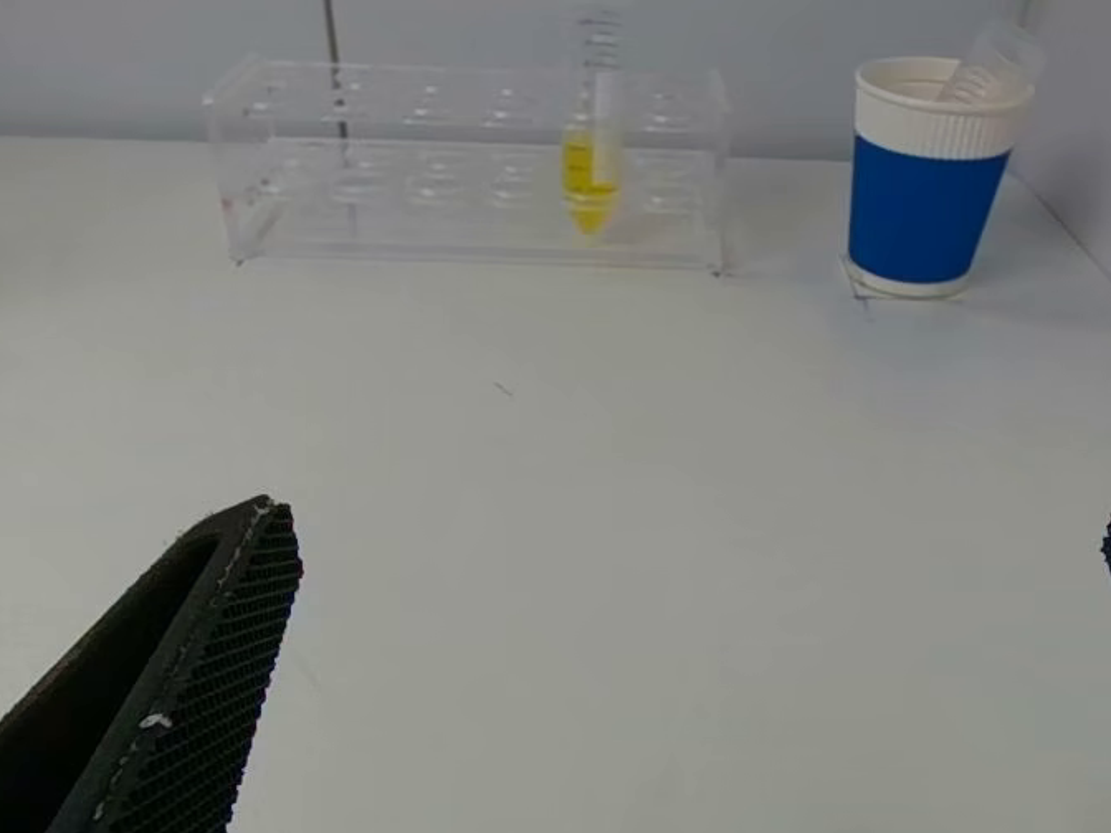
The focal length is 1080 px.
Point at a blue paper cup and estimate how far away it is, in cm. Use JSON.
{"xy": [931, 144], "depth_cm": 45.4}
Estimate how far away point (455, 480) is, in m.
0.377
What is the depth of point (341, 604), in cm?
32.4
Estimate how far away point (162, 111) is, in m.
0.656
